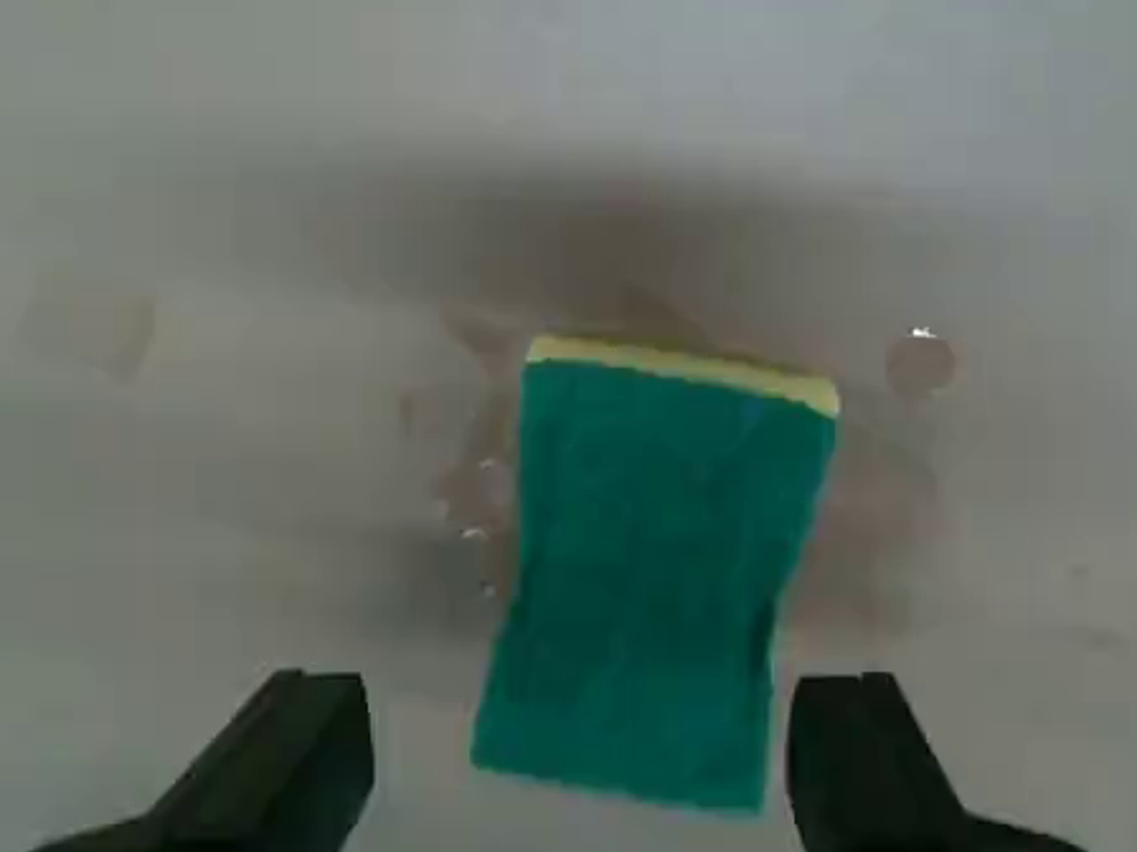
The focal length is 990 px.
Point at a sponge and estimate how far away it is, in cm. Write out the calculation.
Pixel: (673, 467)
Edges: (521, 554), (779, 594)
Apparent span = sqrt((779 - 521)^2 + (594 - 554)^2) = 261 px
Physical span: about 5.8 cm
Depth = focal length * physical span / apparent span = 990 * 5.8 / 261 = 22.0 cm
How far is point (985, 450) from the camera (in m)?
0.235
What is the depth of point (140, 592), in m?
0.253
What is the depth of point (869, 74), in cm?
21.0
